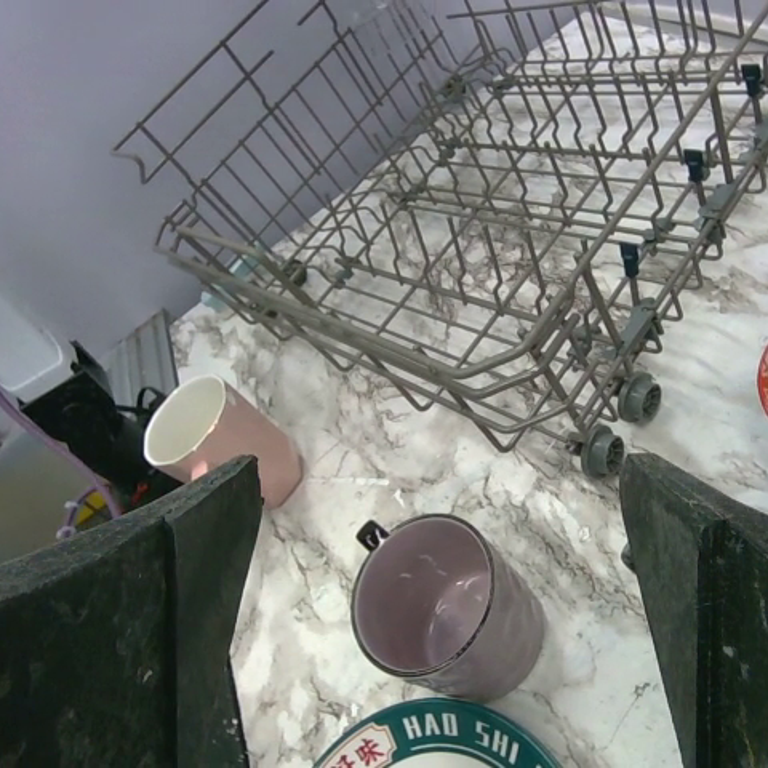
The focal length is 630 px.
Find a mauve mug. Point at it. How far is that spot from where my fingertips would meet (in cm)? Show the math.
Where the fingertips would meet: pixel (441, 464), depth ≈ 14.9 cm
Mauve mug: pixel (447, 620), depth ≈ 41.2 cm
Forward = object depth − fingertip depth = 41.2 − 14.9 = 26.3 cm
Right of the fingertips ≈ -0.8 cm
Down from the fingertips ≈ 13.5 cm
Distance = √(forward² + right² + down²) = √(26.3² + (-0.8)² + 13.5²) = 29.6 cm
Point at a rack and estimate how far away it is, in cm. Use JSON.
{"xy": [572, 152], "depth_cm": 63.4}
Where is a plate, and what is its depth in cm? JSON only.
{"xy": [426, 732], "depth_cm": 36.0}
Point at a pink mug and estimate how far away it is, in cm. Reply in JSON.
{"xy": [208, 404], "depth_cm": 51.8}
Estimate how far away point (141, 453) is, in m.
0.628
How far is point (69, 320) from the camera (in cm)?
82.2
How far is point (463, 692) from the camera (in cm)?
34.6
